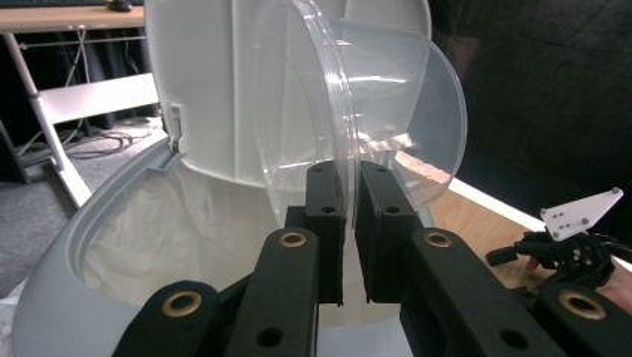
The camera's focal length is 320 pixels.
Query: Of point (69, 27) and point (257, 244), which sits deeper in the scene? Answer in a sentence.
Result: When point (69, 27) and point (257, 244) are compared by camera distance, the farther is point (69, 27).
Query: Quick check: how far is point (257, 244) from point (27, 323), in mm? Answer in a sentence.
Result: The Euclidean distance from point (257, 244) to point (27, 323) measures 198 mm.
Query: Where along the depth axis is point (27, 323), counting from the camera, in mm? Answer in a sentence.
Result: Point (27, 323) has a depth from the camera of 118 mm.
